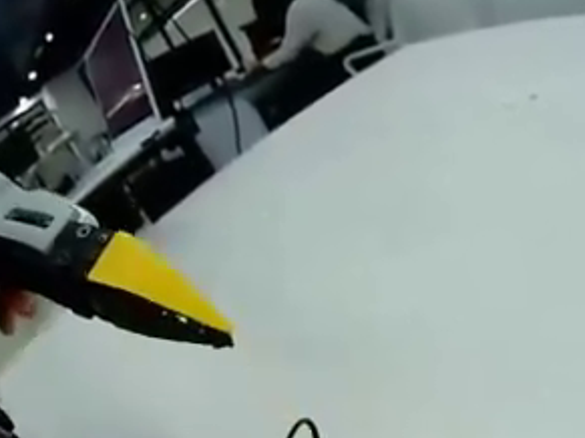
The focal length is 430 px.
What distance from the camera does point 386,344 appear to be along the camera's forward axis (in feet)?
0.696

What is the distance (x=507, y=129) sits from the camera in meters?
0.366

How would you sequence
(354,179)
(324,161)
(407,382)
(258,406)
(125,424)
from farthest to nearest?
1. (324,161)
2. (354,179)
3. (125,424)
4. (258,406)
5. (407,382)

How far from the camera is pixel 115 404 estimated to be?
0.274 m

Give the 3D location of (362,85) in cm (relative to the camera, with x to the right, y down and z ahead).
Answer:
(13.8, -27.3, 82.5)

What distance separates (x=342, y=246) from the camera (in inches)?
12.59

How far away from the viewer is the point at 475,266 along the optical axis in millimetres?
231

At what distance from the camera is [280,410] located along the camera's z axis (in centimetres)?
20.4

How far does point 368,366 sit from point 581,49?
0.602 metres

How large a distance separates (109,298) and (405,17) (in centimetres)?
234.3

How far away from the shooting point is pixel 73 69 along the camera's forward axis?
4642mm

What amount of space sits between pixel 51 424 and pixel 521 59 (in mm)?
749

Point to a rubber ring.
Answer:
(300, 432)

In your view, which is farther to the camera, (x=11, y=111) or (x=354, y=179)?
(x=11, y=111)

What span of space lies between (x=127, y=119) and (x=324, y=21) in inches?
60.84

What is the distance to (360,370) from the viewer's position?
8.07 inches

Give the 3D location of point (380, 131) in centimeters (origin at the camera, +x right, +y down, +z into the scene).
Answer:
(10.7, -10.9, 51.1)

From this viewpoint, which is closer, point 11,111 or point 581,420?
point 581,420
